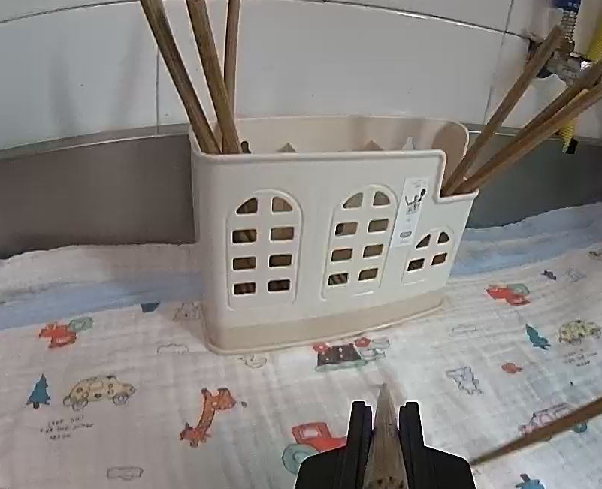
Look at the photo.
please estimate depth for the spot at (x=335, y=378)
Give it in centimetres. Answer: 29.3 centimetres
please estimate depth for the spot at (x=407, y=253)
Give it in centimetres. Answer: 31.2 centimetres
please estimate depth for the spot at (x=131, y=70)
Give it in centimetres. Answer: 34.1 centimetres
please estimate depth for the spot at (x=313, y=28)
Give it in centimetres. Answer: 36.7 centimetres
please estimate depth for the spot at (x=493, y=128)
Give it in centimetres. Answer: 25.5 centimetres
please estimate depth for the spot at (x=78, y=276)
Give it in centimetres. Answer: 35.1 centimetres
